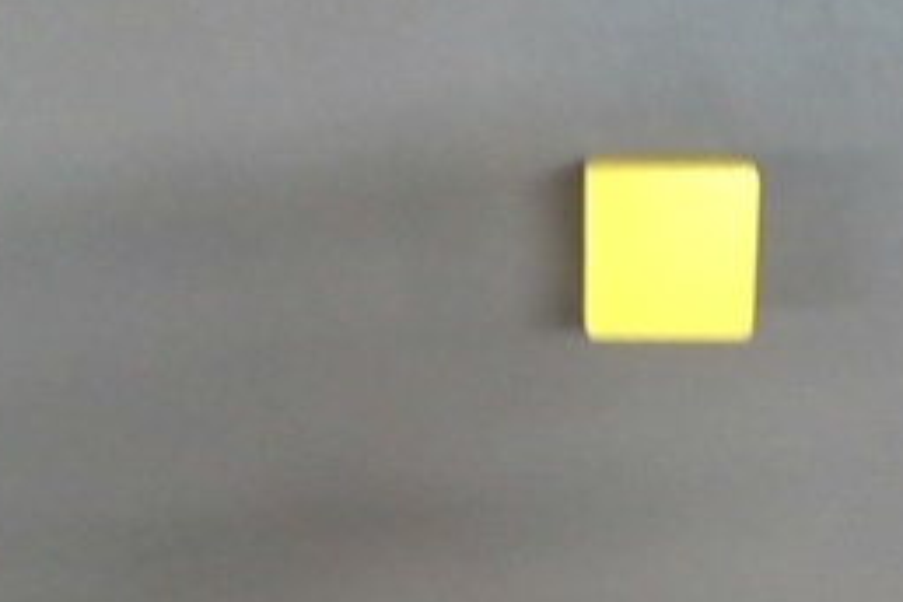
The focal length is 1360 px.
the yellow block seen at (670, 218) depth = 383 millimetres
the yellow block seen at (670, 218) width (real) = 49 millimetres
